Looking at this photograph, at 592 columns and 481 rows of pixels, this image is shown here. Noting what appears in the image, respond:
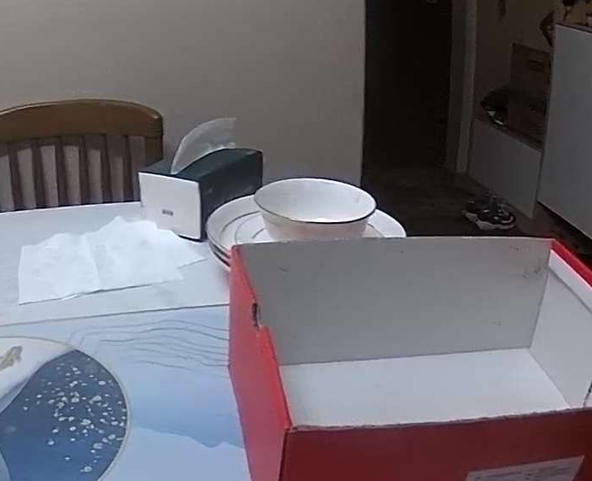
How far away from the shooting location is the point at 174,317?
0.574m

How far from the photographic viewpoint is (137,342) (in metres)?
0.533

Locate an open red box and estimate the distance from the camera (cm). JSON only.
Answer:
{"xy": [464, 382], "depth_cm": 50.8}

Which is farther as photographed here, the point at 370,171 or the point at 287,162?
the point at 370,171

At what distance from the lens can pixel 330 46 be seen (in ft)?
4.888

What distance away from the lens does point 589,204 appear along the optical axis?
2411 millimetres

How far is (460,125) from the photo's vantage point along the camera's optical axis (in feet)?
10.832

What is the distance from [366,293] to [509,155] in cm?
269.2

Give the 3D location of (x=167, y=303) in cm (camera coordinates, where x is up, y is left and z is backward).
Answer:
(-6.0, 12.2, -59.6)

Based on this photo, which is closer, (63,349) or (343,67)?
(63,349)

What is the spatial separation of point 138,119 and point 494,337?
986mm

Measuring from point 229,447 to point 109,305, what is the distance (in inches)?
9.04

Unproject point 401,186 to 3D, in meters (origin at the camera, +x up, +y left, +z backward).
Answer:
(0.281, -0.546, -3.230)

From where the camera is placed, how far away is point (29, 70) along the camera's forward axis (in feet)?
4.304

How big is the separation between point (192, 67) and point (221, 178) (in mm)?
765

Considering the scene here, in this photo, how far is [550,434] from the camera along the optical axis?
0.310 meters

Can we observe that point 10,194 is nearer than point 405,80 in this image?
Yes

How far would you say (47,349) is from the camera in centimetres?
51.2
